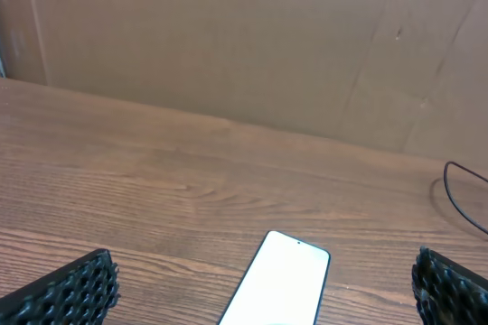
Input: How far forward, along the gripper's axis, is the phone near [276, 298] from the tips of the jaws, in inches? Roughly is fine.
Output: 4 in
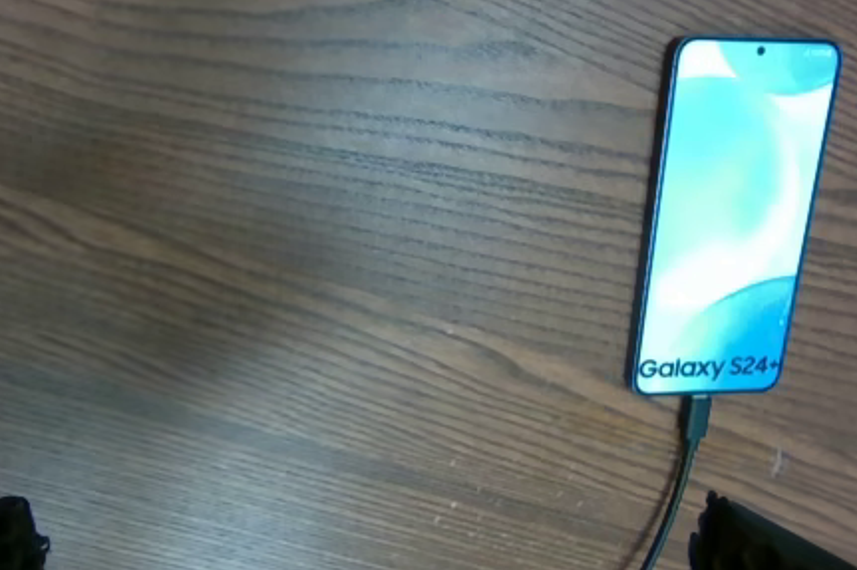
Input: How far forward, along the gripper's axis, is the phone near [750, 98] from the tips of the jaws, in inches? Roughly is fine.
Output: 8 in
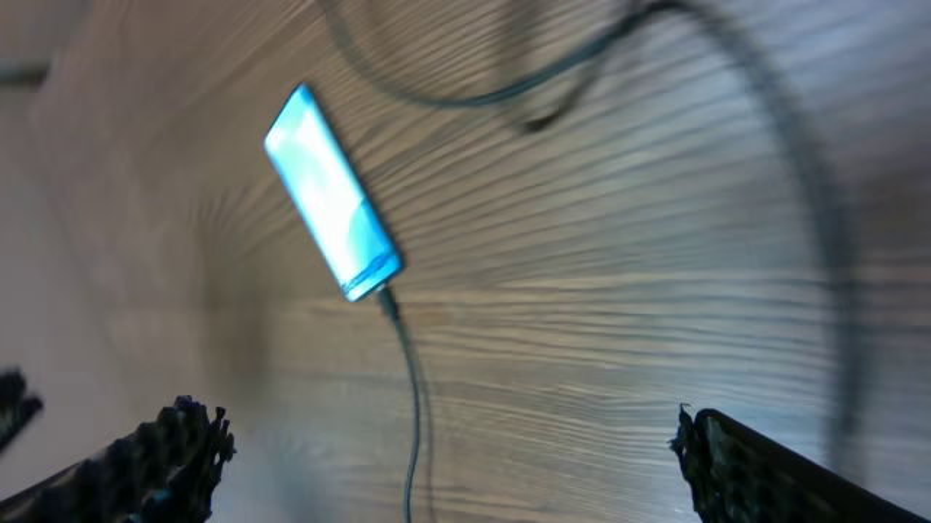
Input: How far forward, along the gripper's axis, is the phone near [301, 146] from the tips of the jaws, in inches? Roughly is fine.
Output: 12 in
